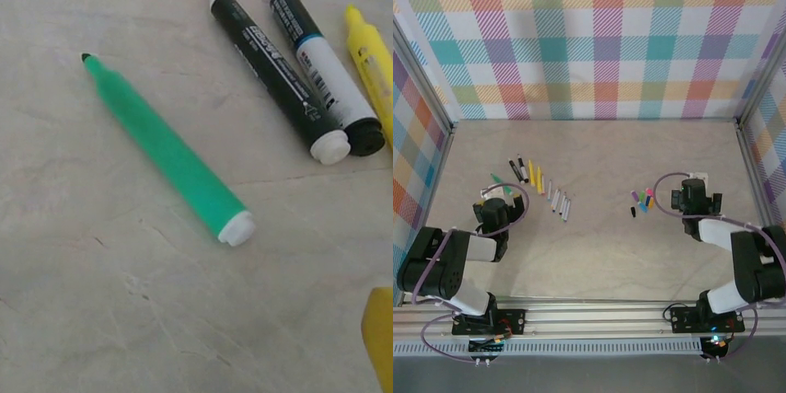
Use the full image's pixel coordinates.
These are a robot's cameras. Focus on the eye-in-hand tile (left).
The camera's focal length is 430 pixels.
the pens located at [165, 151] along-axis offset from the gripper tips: 0.09 meters
